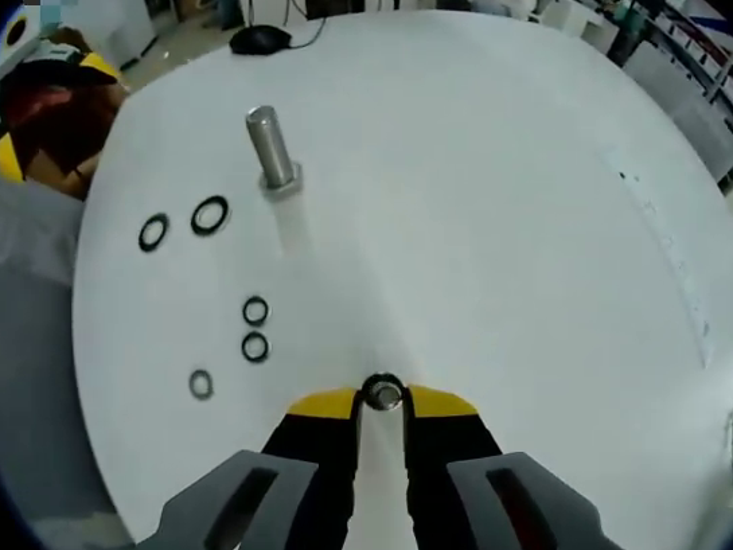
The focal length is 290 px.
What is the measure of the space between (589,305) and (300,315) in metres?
0.201

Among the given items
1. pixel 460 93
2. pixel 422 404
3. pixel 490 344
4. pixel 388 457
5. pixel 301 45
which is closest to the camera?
pixel 422 404

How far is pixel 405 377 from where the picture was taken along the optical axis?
0.487 ft

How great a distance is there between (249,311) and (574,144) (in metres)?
0.346

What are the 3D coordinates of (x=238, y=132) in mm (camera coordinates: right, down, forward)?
(-121, -133, 225)

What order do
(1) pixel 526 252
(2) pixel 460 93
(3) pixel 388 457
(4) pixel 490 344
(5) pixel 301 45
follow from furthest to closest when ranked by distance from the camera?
(5) pixel 301 45, (2) pixel 460 93, (1) pixel 526 252, (4) pixel 490 344, (3) pixel 388 457

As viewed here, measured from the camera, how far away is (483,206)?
0.190 meters

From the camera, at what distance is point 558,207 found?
0.192 m

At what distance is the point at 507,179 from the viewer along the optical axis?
0.201m

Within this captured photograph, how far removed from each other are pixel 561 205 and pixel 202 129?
1.140ft

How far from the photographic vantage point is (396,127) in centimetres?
22.1

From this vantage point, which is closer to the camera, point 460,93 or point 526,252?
point 526,252

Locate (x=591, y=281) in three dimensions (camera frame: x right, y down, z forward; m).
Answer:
(0.170, 0.007, 0.168)

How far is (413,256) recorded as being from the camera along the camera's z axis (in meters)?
0.176

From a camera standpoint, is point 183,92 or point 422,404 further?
point 183,92

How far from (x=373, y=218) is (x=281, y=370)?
0.111 metres

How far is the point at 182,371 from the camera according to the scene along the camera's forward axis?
0.484 feet

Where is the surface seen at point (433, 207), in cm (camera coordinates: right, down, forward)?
(4.6, -4.6, 18.9)

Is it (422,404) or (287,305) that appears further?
(287,305)

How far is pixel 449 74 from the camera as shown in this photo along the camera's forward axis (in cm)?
26.3

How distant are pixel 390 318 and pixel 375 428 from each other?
6.3 centimetres

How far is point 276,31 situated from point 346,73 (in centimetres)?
16.9

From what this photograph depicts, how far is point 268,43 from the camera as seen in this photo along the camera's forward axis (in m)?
0.282
